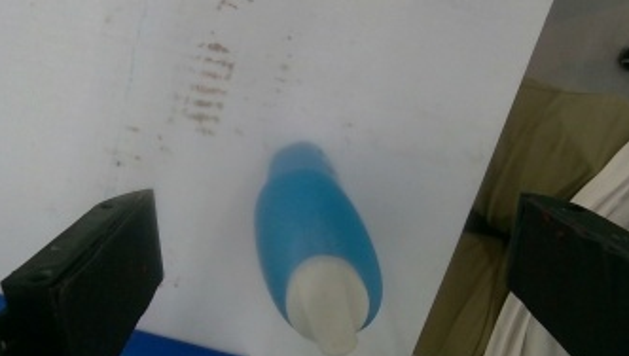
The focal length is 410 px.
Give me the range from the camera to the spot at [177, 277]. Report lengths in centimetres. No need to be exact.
35 cm
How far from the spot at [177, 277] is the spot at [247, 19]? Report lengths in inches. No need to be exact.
9 in
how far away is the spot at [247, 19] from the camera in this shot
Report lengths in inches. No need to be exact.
12 in
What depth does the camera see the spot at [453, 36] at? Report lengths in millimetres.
327 mm
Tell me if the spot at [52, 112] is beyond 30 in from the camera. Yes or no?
No
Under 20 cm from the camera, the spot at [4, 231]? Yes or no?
No
